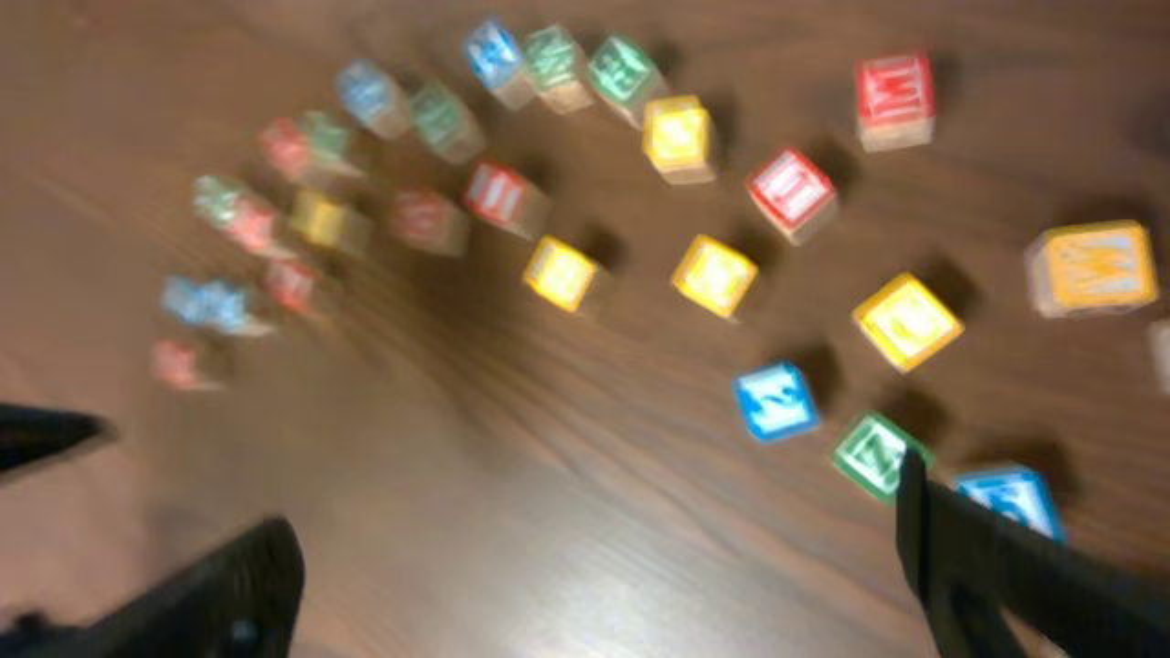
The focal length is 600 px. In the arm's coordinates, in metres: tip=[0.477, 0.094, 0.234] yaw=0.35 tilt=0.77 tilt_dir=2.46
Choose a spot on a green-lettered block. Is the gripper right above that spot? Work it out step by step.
Green-lettered block: at (871, 450)
Spot straight below the gripper: (783, 483)
Gap right in the image ≈ 0.042 m
Gap up in the image ≈ 0.017 m
Image right, in the arm's axes = (cos(yaw), sin(yaw)) = (cos(0.35), sin(0.35)) = (0.939, 0.343)
Image up, in the arm's axes = (-sin(yaw), cos(yaw)) = (-0.343, 0.939)
Move = gap right × image right + gap up × image up = 0.042 × (0.939, 0.343) + 0.017 × (-0.343, 0.939) = (0.034, 0.030) m
Goal = tip + move = (0.477, 0.094) + (0.034, 0.030) = (0.511, 0.124) m
Length of the move = √(0.034² + 0.030²) = 0.045 m
Lined up (within 0.02 m)? 0.045 ≥ 0.02, so no
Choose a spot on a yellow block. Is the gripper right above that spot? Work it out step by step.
Yellow block: at (713, 276)
Spot straight below the gripper: (783, 483)
Gap right in the image ≈ -0.023 m
Gap up in the image ≈ 0.103 m
Image right, in the arm's axes = (cos(yaw), sin(yaw)) = (cos(0.35), sin(0.35)) = (0.939, 0.343)
Image up, in the arm's axes = (-sin(yaw), cos(yaw)) = (-0.343, 0.939)
Move = gap right × image right + gap up × image up = -0.023 × (0.939, 0.343) + 0.103 × (-0.343, 0.939) = (-0.057, 0.089) m
Goal = tip + move = (0.477, 0.094) + (-0.057, 0.089) = (0.420, 0.183) m
Length of the move = √((-0.057)² + 0.089²) = 0.106 m
Lined up (within 0.02 m)? 0.106 ≥ 0.02, so no
